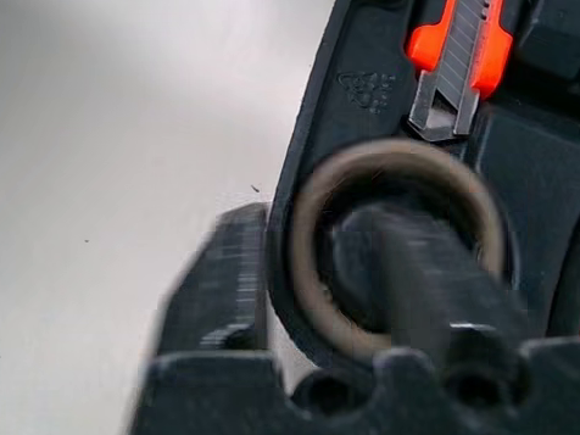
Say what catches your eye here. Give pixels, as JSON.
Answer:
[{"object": "ring", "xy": [319, 286]}]

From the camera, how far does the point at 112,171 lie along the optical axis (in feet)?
0.48

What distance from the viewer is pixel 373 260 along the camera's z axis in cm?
10.7

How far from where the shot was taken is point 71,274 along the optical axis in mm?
137

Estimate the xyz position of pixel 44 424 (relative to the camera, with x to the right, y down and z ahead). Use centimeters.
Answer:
(-6.5, 5.5, 12.6)

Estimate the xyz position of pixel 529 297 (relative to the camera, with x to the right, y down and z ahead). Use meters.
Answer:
(0.060, 0.020, 0.120)

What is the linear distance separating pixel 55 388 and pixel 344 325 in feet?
0.27

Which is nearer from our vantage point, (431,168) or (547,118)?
(431,168)

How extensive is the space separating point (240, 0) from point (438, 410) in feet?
0.50

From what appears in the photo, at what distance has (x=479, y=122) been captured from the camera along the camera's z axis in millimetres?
133

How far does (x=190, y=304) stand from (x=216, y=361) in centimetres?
1.2

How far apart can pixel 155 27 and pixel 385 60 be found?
0.08 meters

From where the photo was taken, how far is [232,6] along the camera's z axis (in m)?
0.17

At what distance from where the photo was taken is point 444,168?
4.55 inches

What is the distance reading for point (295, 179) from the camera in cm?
11.7

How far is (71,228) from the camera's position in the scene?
14.0 centimetres

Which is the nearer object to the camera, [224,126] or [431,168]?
[431,168]
